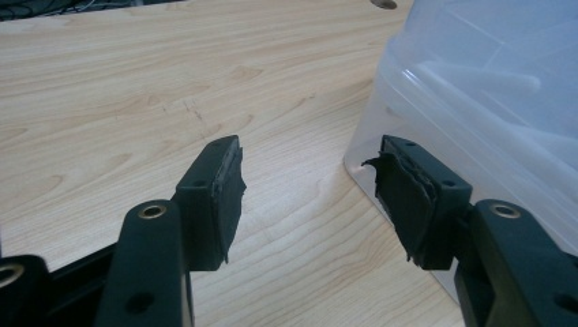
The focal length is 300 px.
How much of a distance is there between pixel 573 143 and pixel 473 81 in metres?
0.052

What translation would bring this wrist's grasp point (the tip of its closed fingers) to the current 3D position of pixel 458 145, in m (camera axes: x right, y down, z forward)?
(0.086, -0.018, 0.052)

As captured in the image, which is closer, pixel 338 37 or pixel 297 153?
pixel 297 153

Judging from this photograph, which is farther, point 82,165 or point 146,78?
point 146,78

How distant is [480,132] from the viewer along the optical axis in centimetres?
15.8

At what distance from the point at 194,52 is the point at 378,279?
30.8 centimetres

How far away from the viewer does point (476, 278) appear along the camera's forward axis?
7.0 cm

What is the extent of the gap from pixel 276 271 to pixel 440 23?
187 millimetres

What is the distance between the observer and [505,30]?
143 millimetres

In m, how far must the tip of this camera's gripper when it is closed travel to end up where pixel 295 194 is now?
0.137

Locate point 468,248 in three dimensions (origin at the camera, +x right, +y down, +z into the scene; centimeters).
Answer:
(4.4, 2.1, 7.2)

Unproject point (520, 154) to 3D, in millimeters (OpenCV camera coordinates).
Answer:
(114, -4, 145)

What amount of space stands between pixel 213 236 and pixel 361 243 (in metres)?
0.176

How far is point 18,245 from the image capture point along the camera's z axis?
19.5 cm

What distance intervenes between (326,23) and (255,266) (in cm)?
36.8

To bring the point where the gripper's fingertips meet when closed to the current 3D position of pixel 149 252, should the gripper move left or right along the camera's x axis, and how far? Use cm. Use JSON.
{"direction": "left", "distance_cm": 3.8}

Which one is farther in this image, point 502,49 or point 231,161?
point 502,49

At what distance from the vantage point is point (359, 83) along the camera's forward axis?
356mm

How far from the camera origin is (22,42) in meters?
0.315

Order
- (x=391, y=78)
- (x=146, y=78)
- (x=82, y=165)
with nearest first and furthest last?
(x=391, y=78) → (x=82, y=165) → (x=146, y=78)

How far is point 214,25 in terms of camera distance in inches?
15.32

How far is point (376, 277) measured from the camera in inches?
8.51

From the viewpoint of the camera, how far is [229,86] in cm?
31.9

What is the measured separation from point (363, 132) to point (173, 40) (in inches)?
10.36

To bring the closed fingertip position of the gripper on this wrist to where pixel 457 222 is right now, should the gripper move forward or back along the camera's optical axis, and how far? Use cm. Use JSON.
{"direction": "back", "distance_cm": 3.7}

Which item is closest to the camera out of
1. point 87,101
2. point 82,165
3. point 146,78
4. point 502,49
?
point 502,49

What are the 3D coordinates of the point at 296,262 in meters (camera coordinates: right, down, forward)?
(0.005, 0.071, 0.214)
